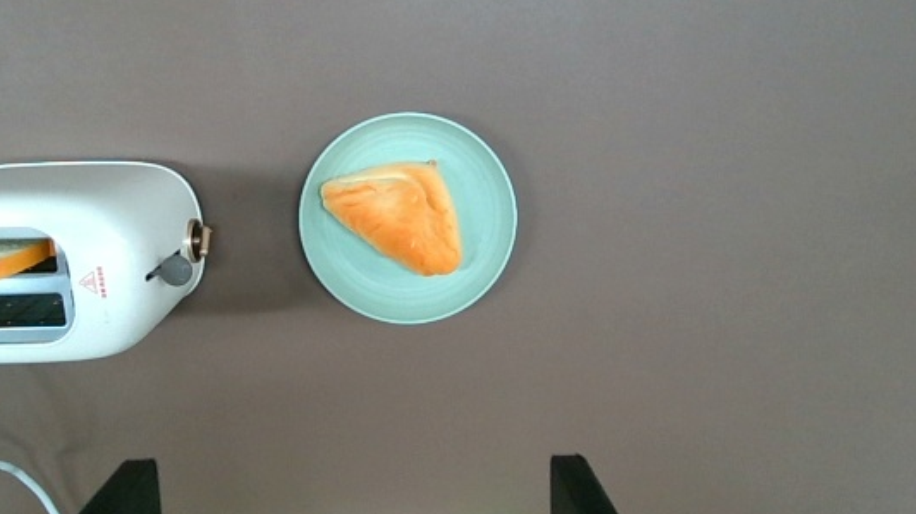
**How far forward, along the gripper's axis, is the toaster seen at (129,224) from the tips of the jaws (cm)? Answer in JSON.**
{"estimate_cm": 33.3}

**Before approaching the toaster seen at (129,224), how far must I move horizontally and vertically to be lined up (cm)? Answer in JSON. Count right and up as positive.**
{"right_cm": -19.2, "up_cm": 1.1}

